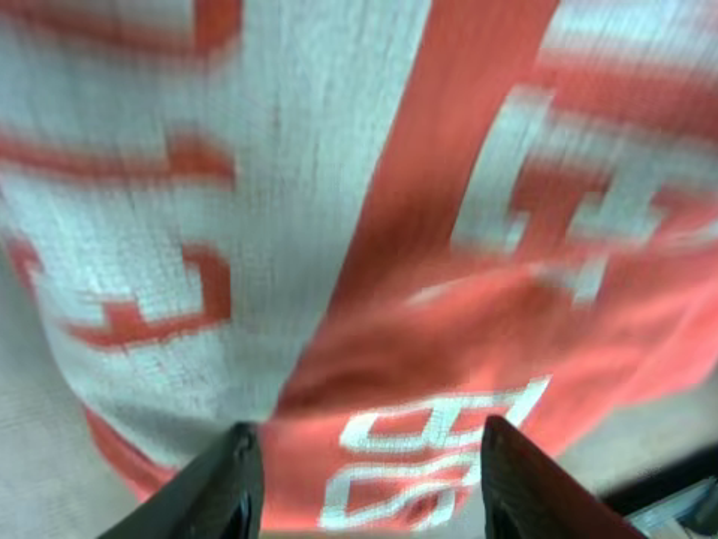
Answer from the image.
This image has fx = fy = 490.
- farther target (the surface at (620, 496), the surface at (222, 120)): The surface at (620, 496)
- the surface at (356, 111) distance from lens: 8.5 cm
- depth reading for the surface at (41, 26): 6.7 cm
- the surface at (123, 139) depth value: 7.7 cm
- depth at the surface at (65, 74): 7.0 cm
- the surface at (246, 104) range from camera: 7.8 cm
